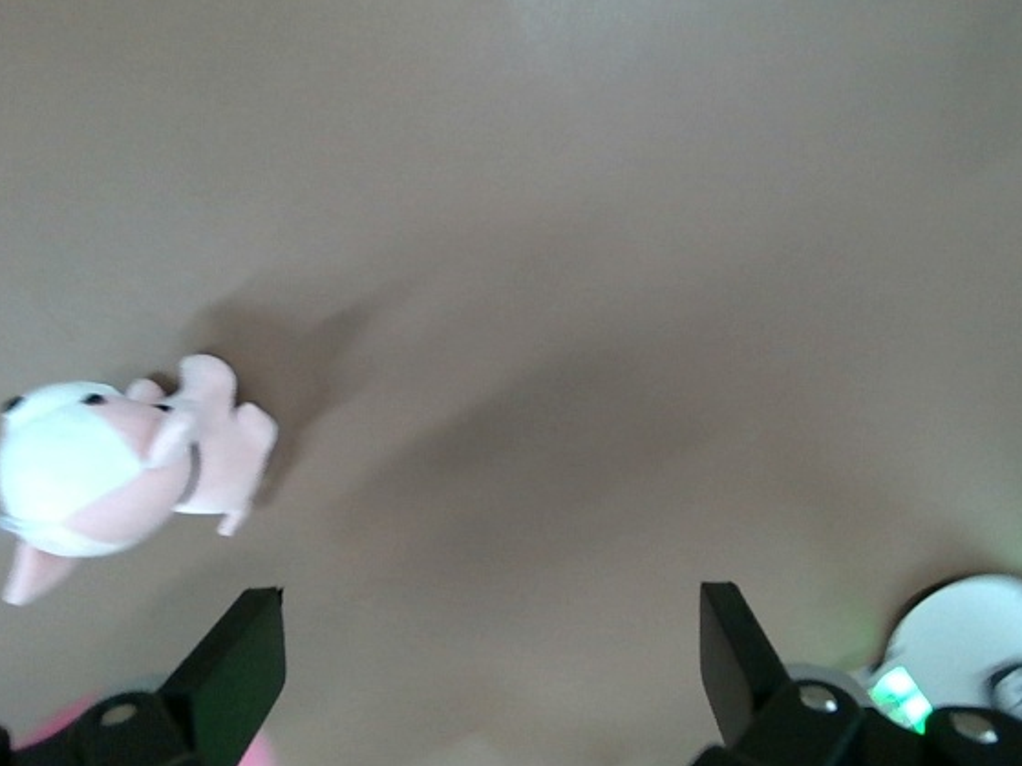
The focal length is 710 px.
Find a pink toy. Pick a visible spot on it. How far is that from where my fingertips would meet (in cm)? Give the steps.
Where the fingertips would meet: pixel (491, 595), depth ≈ 16.4 cm
Pink toy: pixel (97, 463), depth ≈ 41.8 cm
Forward = object depth - fingertip depth = 41.8 - 16.4 = 25.4 cm
Right of the fingertips ≈ -25.2 cm
Down from the fingertips ≈ 1.5 cm
Distance = √(forward² + right² + down²) = √(25.4² + (-25.2)² + 1.5²) = 35.8 cm
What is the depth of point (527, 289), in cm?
55.0
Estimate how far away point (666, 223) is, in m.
0.54
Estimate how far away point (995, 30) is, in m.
0.50
